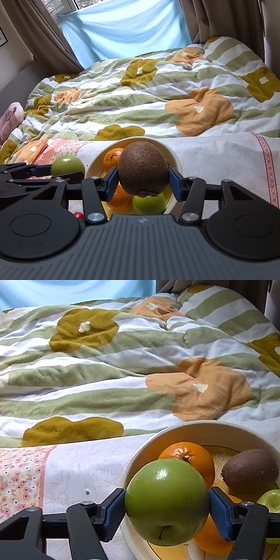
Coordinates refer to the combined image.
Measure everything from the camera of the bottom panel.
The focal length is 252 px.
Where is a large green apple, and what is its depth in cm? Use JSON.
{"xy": [167, 501], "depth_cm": 12.2}
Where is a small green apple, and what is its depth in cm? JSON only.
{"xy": [279, 501], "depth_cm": 21.3}
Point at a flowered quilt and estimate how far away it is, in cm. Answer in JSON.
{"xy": [104, 365], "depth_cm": 69.7}
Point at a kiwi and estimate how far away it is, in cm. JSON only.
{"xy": [251, 471], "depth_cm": 24.7}
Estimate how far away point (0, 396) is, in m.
0.620
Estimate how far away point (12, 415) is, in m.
0.594
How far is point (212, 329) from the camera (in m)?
0.769
